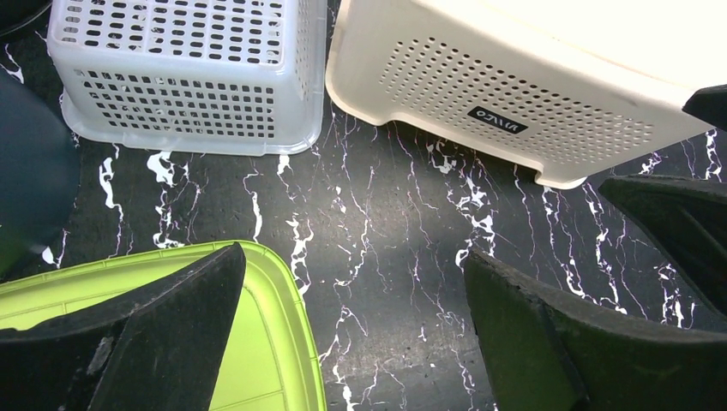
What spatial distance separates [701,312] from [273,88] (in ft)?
1.96

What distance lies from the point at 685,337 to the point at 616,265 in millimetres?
491

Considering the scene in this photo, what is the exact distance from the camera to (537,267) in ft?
1.47

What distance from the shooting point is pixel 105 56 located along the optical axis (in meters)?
0.29

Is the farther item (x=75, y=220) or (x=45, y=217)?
(x=75, y=220)

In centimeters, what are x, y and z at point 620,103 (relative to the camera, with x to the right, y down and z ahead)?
(21.1, -8.5, 29.3)

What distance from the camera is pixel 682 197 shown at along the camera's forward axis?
163mm

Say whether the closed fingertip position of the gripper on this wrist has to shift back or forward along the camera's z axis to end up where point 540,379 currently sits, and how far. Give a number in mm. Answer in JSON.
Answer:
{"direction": "back", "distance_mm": 57}

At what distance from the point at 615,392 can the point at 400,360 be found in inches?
13.98

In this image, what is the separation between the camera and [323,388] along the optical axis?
1.236 ft

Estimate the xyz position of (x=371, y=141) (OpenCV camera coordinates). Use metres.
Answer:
(0.017, -0.079, 0.434)

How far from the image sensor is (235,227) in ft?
1.27

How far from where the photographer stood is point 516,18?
262 mm

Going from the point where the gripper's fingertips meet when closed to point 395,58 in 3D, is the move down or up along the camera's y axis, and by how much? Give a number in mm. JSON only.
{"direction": "up", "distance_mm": 150}

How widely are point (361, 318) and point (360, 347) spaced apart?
29 millimetres

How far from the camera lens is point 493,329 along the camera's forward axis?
4.75 inches

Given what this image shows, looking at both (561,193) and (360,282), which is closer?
(360,282)

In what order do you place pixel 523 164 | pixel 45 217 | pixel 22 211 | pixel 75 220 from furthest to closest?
pixel 523 164 → pixel 75 220 → pixel 45 217 → pixel 22 211

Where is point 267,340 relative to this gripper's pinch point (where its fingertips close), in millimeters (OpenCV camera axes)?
(-71, 89, 152)

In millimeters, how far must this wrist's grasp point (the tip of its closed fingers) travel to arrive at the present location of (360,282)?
261

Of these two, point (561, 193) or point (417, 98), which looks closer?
point (417, 98)

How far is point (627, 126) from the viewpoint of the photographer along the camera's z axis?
32.3 cm

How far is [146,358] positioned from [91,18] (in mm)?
335

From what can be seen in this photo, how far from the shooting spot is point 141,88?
32.2 centimetres

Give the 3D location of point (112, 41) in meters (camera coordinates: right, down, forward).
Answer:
(-0.198, -0.136, 0.296)

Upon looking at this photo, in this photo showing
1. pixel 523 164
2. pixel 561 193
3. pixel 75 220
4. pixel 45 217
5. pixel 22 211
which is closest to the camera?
pixel 22 211

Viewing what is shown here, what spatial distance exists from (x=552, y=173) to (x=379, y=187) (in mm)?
211
